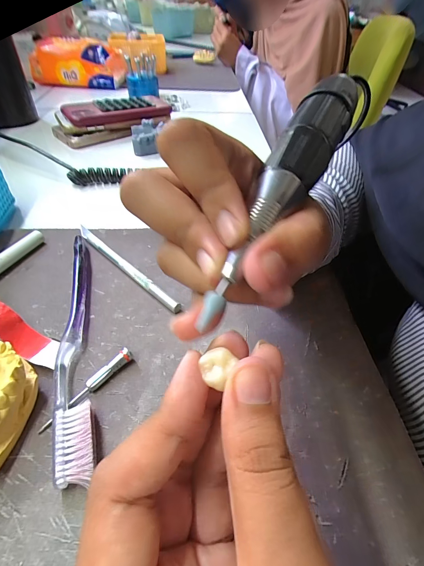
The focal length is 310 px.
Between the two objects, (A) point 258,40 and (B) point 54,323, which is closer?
(B) point 54,323

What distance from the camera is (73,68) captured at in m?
0.591

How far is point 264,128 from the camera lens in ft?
2.819

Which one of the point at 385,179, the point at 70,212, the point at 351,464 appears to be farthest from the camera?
the point at 70,212

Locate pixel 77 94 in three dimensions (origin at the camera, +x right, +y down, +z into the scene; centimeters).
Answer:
(-26.9, -37.5, 61.4)

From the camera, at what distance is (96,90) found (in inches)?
23.81

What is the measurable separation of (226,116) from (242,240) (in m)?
0.541

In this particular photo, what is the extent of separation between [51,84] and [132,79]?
0.628 ft

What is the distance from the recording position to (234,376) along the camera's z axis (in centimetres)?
8.5

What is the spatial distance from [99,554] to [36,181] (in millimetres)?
391

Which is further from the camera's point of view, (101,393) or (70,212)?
(70,212)

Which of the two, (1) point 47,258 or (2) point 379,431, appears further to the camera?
(1) point 47,258

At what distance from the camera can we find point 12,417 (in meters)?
0.152

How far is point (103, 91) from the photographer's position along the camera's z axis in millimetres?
609

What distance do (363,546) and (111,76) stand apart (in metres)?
0.762

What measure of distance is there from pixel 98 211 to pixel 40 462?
0.282 m

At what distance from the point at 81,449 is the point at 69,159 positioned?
0.402m

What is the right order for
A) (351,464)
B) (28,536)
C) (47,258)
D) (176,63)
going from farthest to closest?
(176,63) > (47,258) > (351,464) > (28,536)

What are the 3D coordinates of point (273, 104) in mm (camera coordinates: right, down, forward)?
(168, -487, 842)

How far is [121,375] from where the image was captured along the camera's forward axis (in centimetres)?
18.5

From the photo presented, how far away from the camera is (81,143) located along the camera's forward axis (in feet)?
1.354

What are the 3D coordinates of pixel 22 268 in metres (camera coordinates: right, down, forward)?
(-0.152, -0.012, 0.247)

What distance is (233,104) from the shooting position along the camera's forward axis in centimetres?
69.5
